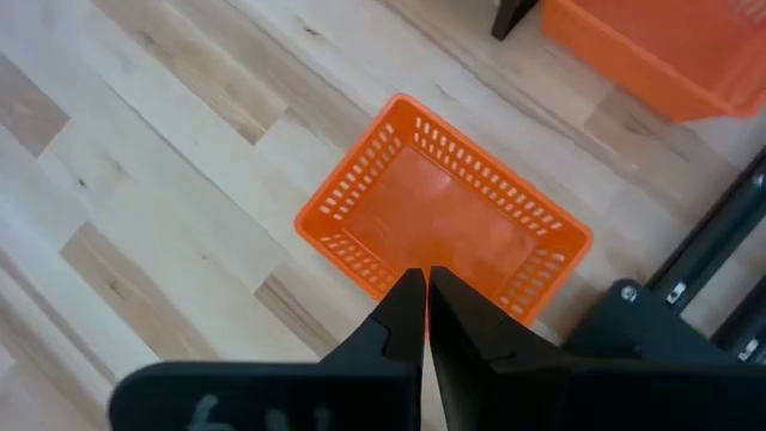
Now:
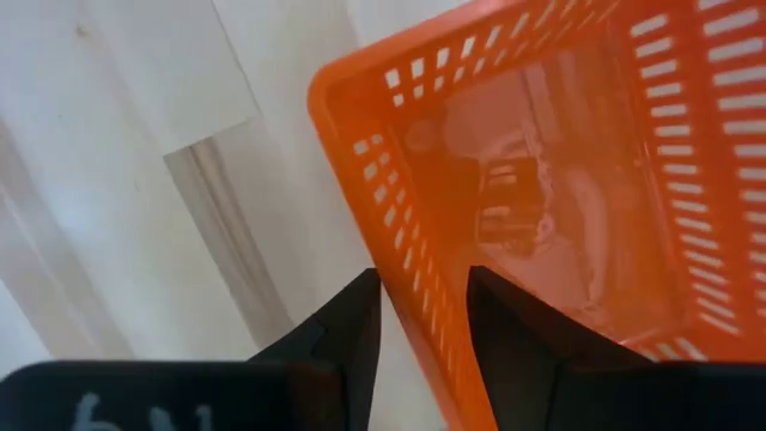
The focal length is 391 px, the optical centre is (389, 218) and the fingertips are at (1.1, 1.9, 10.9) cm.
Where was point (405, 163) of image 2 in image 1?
[359, 238]
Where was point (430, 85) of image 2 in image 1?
[346, 199]
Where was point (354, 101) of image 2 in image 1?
[316, 225]
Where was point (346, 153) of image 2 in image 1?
[327, 250]
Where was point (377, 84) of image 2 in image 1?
[320, 214]
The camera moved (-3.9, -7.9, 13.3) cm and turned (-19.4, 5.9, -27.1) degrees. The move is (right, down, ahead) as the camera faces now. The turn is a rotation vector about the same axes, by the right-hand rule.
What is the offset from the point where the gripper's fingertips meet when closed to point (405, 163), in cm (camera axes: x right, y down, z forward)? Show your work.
Same point in image 1: (359, 238)
Lens distortion: small
With the camera's turn undone = (359, 238) rotated by (19.4, -5.9, 27.1) degrees = (343, 80)
Shift in y = 80 − 163 = -83 px
Pixels from centre = 80 − 218 = -138 px
Depth = (focal length × move down − pixels from centre × move ahead) / shift = (391 × (-7.9) − (-138) × 13.3) / (-83) = (-3088.9 − (-1835.4)) / (-83) = -1253.5 / (-83) = 15.1 cm
Right of the camera = (x − centre x) × depth / focal length = (405 − 389) × 15.1 / 391 = 0.6 cm
Down from the camera = (y − centre y) × depth / focal length = (163 − 218) × 15.1 / 391 = -2.1 cm
Offset = (right, down, depth) − fingertips = (0.6, -2.1, 15.1) − (1.1, 1.9, 10.9) = (-0.5, -4.0, 4.2) cm
Between the fingers? no
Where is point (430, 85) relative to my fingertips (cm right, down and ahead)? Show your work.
Same point in image 1: (346, 199)
Lens distortion: small
With the camera's turn undone = (346, 199) rotated by (19.4, -5.9, 27.1) degrees = (348, 32)
Shift in x = 348 − 430 = -82 px
Pixels from centre = 348 − 389 = -41 px
Depth = (focal length × move right − pixels from centre × move ahead) / shift = (391 × (-3.9) − (-41) × 13.3) / (-82) = (-1524.9 − (-545.3)) / (-82) = -979.6 / (-82) = 11.9 cm
Right of the camera = (x − centre x) × depth / focal length = (430 − 389) × 11.9 / 391 = 1.2 cm
Down from the camera = (y − centre y) × depth / focal length = (85 − 218) × 11.9 / 391 = -4.0 cm
Offset = (right, down, depth) − fingertips = (1.2, -4.0, 11.9) − (1.1, 1.9, 10.9) = (0.1, -5.9, 1.0) cm
Between the fingers? no
